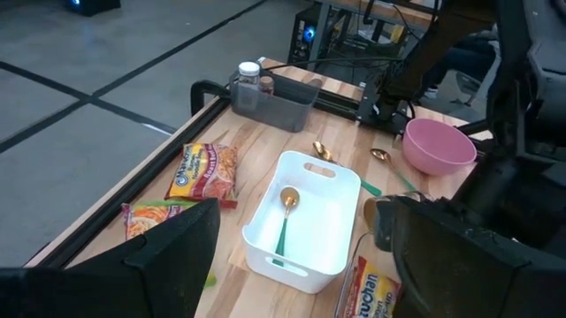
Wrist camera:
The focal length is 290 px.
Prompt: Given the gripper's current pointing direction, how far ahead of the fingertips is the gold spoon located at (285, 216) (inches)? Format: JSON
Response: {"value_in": 12.7}

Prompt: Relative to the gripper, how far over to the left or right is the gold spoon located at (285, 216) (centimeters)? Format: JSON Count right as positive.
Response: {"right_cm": -1.1}

